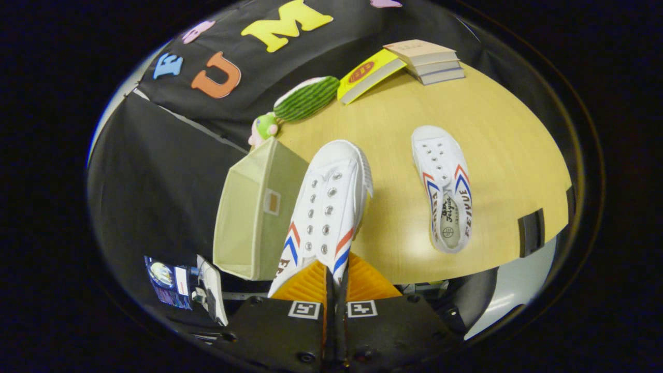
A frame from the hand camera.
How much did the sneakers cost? Can't tell from the photo
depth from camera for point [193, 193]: 795 millimeters.
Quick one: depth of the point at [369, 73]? 385 millimeters.
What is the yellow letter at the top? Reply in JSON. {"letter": "M"}
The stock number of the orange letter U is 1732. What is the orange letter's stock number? 1732
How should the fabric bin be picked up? Gently, by its rim
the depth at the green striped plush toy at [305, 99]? 501 millimeters.
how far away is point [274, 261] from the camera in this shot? 215 millimeters.
